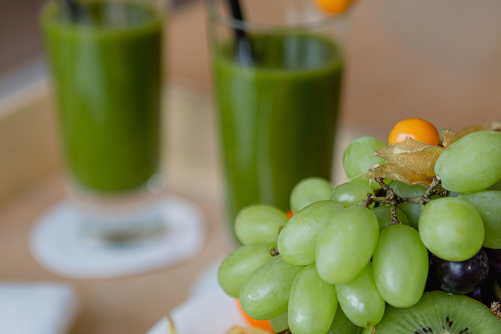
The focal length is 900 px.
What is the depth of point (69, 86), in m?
0.526
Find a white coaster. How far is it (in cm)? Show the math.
Pixel: (115, 256)
Opposite edges: (30, 249), (204, 236)
Span in pixels = sqrt((204 - 30)**2 + (249 - 236)**2) = 174 px
True span ~ 11.0 cm
Depth = focal length * true span / span in pixels = 900 * 11.0 / 174 = 56.9 cm
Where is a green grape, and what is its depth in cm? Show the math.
Pixel: (401, 265)
Opposite edges: (399, 225), (402, 306)
Span in pixels = sqrt((402 - 399)**2 + (306 - 225)**2) = 81 px
True span ~ 2.7 cm
Depth = focal length * true span / span in pixels = 900 * 2.7 / 81 = 30.0 cm
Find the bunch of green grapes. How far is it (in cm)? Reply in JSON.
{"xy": [369, 242], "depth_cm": 29.4}
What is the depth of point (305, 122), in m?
0.485
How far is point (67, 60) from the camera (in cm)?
51.7
